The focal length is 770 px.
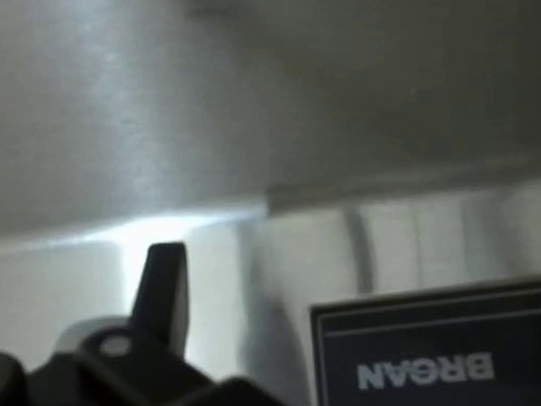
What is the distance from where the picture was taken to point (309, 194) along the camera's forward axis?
7.50 inches

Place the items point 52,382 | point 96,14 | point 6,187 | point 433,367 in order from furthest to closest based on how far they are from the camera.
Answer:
point 6,187, point 433,367, point 96,14, point 52,382

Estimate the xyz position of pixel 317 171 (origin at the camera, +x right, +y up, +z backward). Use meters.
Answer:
(0.011, 0.008, -0.186)

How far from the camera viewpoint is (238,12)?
151 millimetres

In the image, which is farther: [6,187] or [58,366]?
[6,187]

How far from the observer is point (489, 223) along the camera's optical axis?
0.593ft

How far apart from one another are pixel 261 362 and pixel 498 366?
0.054m

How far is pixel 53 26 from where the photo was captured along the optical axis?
15.4cm

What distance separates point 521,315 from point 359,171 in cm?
4.9

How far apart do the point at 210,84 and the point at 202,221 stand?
0.044 m

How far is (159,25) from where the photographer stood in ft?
0.505

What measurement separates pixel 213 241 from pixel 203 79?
0.048 meters

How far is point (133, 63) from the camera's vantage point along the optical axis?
0.162 metres

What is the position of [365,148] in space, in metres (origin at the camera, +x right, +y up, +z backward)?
(0.022, 0.013, -0.180)

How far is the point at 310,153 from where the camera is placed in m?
0.182

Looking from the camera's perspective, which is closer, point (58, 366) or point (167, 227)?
point (58, 366)

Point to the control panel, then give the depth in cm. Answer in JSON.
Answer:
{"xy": [469, 354], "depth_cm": 17.2}

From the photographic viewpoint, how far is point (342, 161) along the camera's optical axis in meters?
0.184
